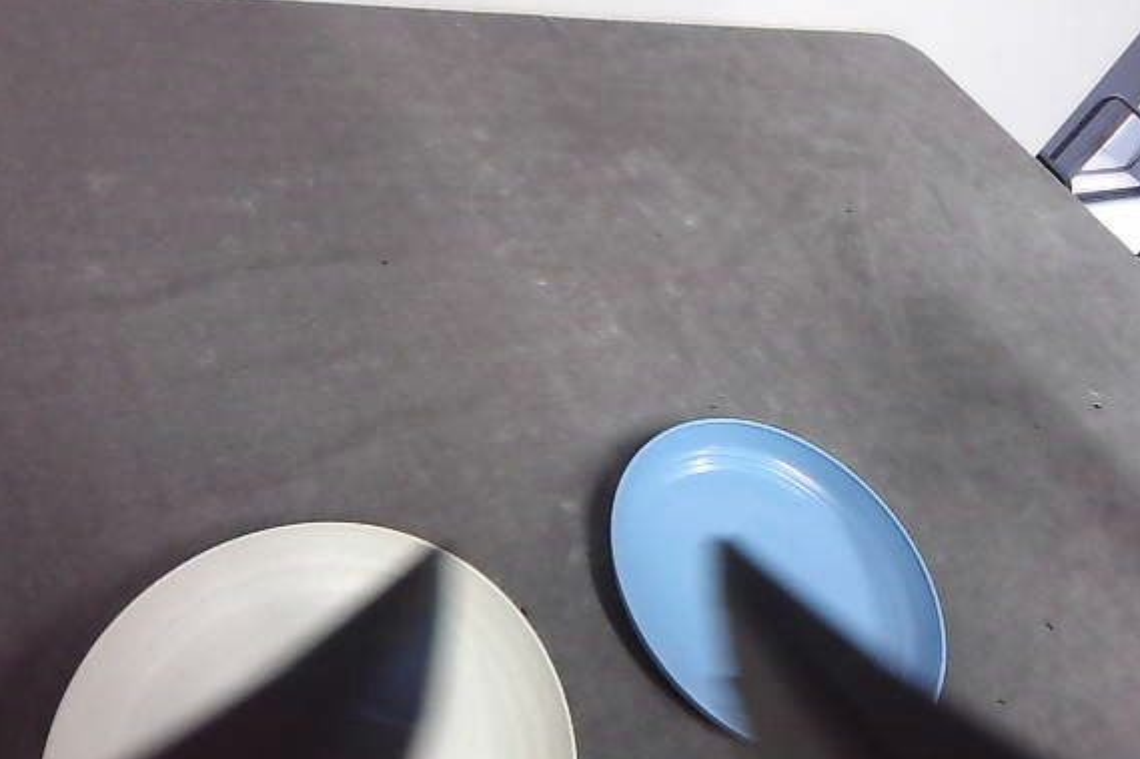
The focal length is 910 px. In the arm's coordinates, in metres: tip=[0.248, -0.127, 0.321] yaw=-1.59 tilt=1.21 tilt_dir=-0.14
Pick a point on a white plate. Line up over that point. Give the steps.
White plate: at (231, 669)
Where the gripper would land: below the picture
Offset right in the picture ~ -0.064 m
Offset up in the picture ~ 0.123 m
Picture right, in the arm's axes = (cos(yaw), sin(yaw)) = (cos(-1.59), sin(-1.59)) = (-0.019, -1.000)
Picture up, in the arm's axes = (-sin(yaw), cos(yaw)) = (1.000, -0.019)
Move = offset right * picture right + offset up * picture up = -0.064 * (-0.019, -1.000) + 0.123 * (1.000, -0.019) = (0.124, 0.062) m
New position = tip + move = (0.248, -0.127) + (0.124, 0.062) = (0.372, -0.065) m
Distance to move = sqrt(0.124**2 + 0.062**2) = 0.139 m
Lined up before the move (within 0.02 m)? 0.139 >= 0.02, so no
